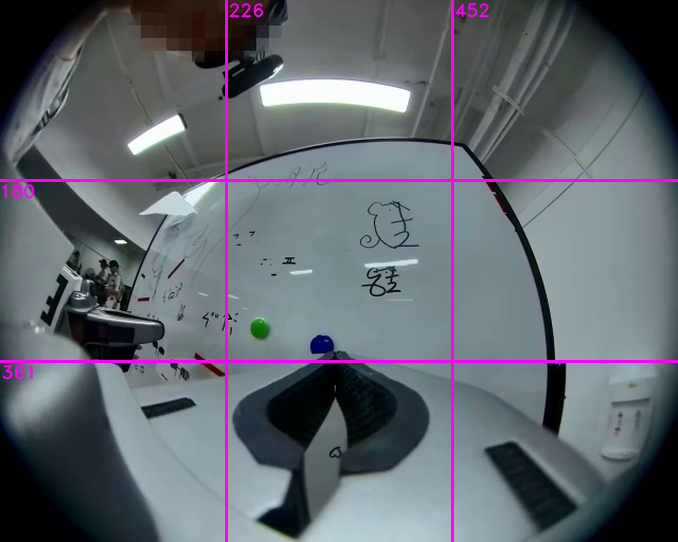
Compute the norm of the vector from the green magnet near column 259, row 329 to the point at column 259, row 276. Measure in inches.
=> Close to 3.5 inches.
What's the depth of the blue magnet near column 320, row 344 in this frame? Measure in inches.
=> I'd estimate 7.5 inches.
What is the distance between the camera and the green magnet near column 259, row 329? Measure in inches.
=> Roughly 8.1 inches.
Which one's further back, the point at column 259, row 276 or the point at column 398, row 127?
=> The point at column 398, row 127.
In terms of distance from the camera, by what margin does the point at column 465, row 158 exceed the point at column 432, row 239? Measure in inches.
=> Depth difference is 3.0 inches.
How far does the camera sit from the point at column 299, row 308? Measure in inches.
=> Estimated at 8.6 inches.
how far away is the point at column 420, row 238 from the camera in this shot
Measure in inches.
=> The camera is 9.0 inches from the point at column 420, row 238.
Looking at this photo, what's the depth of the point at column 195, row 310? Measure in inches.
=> About 9.9 inches from the camera.
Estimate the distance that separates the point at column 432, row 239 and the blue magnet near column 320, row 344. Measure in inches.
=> Roughly 8.8 inches.
